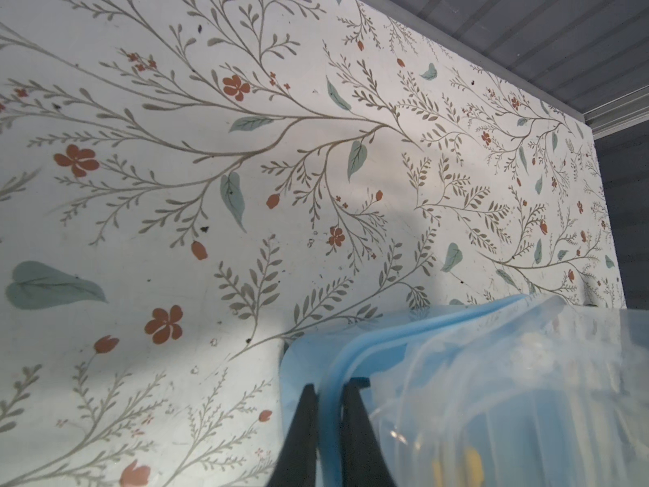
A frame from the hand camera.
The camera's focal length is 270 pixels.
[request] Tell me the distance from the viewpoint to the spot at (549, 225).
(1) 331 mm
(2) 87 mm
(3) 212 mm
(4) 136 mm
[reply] 1
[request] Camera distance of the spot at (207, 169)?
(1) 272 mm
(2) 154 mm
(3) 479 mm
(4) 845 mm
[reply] 2
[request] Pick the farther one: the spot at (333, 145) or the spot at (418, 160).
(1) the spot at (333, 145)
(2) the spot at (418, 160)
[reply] 2
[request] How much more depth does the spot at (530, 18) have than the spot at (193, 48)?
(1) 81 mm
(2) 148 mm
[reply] 2
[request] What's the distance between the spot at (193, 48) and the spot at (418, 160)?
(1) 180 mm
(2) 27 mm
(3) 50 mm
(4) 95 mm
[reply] 1
